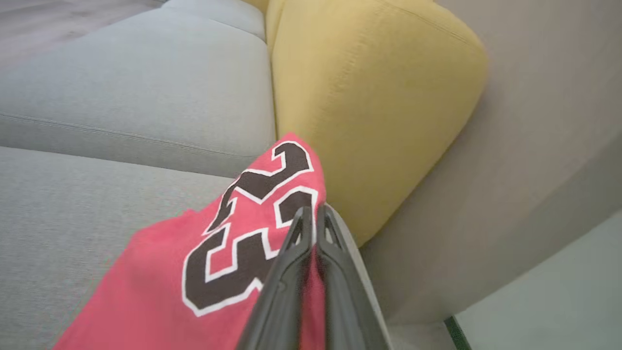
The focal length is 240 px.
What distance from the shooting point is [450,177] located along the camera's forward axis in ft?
1.610

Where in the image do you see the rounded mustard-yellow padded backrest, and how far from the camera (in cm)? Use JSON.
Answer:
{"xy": [370, 97], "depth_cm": 37.7}

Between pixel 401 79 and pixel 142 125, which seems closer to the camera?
pixel 401 79

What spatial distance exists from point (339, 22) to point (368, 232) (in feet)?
1.471

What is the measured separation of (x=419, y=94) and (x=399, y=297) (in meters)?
0.454

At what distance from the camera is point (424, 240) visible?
1.743 feet

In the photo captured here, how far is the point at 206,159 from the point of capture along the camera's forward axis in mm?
454

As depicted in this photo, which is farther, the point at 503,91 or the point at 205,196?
the point at 503,91

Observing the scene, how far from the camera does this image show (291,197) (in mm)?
132

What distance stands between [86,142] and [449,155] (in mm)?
677

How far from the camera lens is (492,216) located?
1.319 ft

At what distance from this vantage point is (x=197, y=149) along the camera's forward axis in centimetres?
45.0

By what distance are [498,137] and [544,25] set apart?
7.36 inches

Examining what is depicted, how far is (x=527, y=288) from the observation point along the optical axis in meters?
0.512

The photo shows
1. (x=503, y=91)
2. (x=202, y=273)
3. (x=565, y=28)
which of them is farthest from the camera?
(x=503, y=91)

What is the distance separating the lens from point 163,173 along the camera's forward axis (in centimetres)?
35.2

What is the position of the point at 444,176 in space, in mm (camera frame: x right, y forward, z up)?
(282, 503, 38)

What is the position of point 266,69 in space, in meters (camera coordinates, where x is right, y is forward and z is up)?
(-0.186, 0.973, 0.511)
